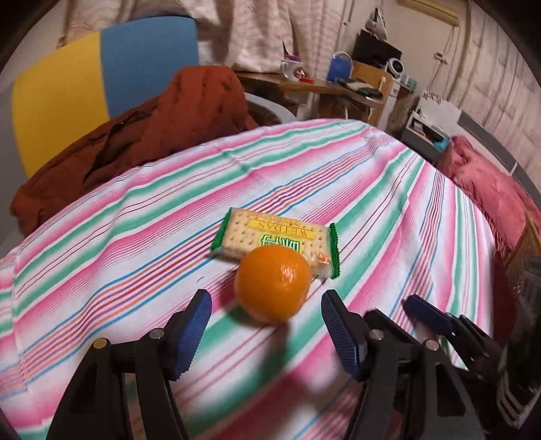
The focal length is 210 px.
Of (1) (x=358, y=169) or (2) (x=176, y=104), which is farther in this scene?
(1) (x=358, y=169)

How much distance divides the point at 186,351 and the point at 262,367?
2.64 inches

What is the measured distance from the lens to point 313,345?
0.133 metres

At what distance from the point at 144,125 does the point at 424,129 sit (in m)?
2.575

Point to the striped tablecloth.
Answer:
(135,257)

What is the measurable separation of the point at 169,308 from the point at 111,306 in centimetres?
5.1

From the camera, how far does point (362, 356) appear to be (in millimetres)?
64

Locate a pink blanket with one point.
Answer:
(487, 190)

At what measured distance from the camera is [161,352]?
0.065 metres

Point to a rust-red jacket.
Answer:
(142, 135)

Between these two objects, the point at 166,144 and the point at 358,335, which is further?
the point at 166,144

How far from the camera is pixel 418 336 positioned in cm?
13.5

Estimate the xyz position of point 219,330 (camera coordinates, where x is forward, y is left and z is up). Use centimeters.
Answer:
(13.2, 3.3, -6.5)

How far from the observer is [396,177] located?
11.15 inches

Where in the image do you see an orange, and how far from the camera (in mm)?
[273, 283], 117 mm

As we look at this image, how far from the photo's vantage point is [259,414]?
97 mm

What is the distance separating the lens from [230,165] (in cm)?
25.1

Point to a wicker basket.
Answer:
[527,250]

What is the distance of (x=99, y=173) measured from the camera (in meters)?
0.413

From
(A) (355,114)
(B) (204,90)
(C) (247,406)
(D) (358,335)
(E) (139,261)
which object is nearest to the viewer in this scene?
(D) (358,335)

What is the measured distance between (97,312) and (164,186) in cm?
15.4

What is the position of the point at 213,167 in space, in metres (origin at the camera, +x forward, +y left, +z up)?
(0.246, 0.066, 0.087)
